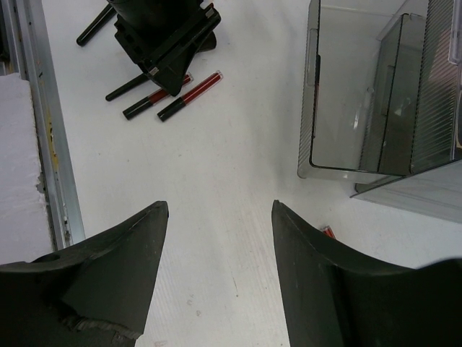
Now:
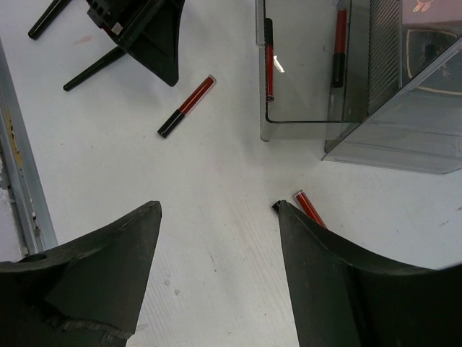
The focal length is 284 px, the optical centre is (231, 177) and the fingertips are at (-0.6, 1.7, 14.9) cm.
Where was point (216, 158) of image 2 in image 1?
[248, 184]
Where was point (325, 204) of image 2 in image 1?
[350, 241]
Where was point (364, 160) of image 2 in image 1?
[392, 203]
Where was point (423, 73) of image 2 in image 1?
out of view
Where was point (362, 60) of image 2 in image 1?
[407, 106]
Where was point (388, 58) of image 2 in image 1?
[439, 121]
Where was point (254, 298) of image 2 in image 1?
[272, 327]
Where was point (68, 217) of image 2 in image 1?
[99, 226]
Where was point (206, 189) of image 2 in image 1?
[235, 214]
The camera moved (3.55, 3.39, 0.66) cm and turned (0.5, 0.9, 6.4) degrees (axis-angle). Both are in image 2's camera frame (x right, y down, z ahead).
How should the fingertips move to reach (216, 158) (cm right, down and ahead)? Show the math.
Match in image 1: (248, 184)
Lens distortion: small
With the camera's turn undone = (248, 184) rotated by (-0.5, -0.9, -6.4) degrees = (244, 185)
Disparity in x = 244 − 216 = 28 px
Pixels from centre = 244 − 231 = 13 px
Depth = (focal length × move right − pixels from centre × move ahead) / disparity = (284 × 3.55 − 13 × 0.66) / 28 = (1008.2 − 8.58) / 28 = 999.62 / 28 = 35.7 cm
Right of the camera = (x − centre x) × depth / focal length = (216 − 231) × 35.7 / 284 = -1.9 cm
Down from the camera = (y − centre y) × depth / focal length = (158 − 177) × 35.7 / 284 = -2.4 cm
From the fingertips = (right, down, depth) − fingertips = (-1.9, -2.4, 35.7) − (-0.6, 1.7, 14.9) = (-1.3, -4.1, 20.8) cm
Would closing now pinch that exact spot? no
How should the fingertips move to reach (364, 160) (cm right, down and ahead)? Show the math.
Match in image 1: (392, 203)
Lens distortion: small
With the camera's turn undone = (392, 203) rotated by (-0.5, -0.9, -6.4) degrees = (388, 188)
Disparity in y = 188 − 160 = 28 px
Pixels from centre = 188 − 177 = 11 px
Depth = (focal length × move down − pixels from centre × move ahead) / disparity = (284 × 3.39 − 11 × 0.66) / 28 = (962.76 − 7.26) / 28 = 955.5 / 28 = 34.1 cm
Right of the camera = (x − centre x) × depth / focal length = (364 − 231) × 34.1 / 284 = 16.0 cm
Down from the camera = (y − centre y) × depth / focal length = (160 − 177) × 34.1 / 284 = -2.0 cm
From the fingertips = (right, down, depth) − fingertips = (16.0, -2.0, 34.1) − (-0.6, 1.7, 14.9) = (16.6, -3.7, 19.2) cm
Would closing now pinch that exact spot? no
